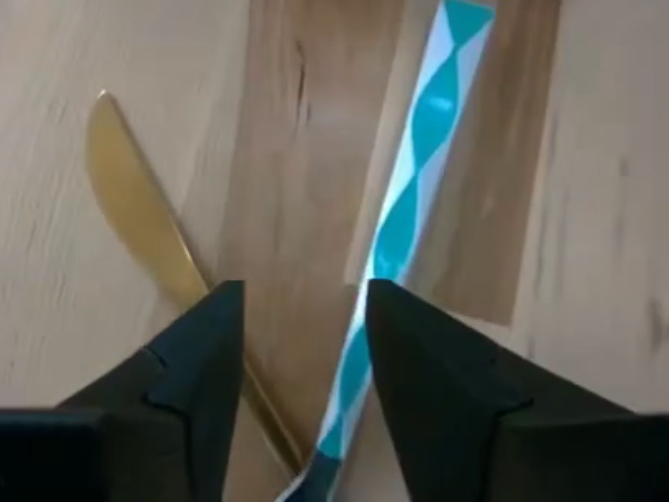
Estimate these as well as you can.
How far is the fingertip position from the tan knife located at (134, 206)? [inches] Return JSON.
=> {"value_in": 2.1}
Quick one: lateral offset from the jaws to the twisted pale blue-silver utensil located at (412, 184)? [inches] Return JSON. Use signs: + is left.
=> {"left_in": -1.1}
To line the tool tip up with the twisted pale blue-silver utensil located at (412, 184), do you move up or down in the image? Return JSON.
=> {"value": "up"}
